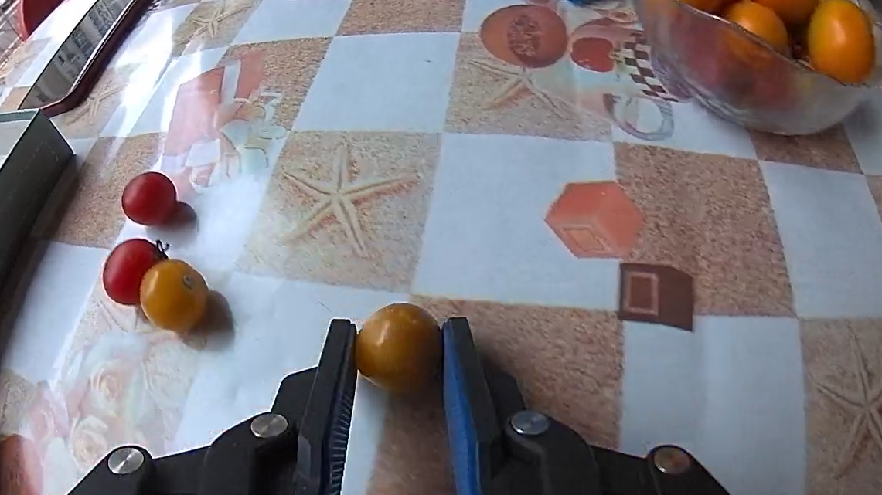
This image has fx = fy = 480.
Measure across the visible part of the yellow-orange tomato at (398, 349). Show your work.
Actual span ~ 2.2 cm
Edge pixels: (375, 383), (425, 312)
Span in pixels = sqrt((425 - 375)**2 + (383 - 312)**2) = 87 px
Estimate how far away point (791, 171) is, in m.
0.14
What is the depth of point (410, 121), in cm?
18.4
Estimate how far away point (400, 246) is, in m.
0.15
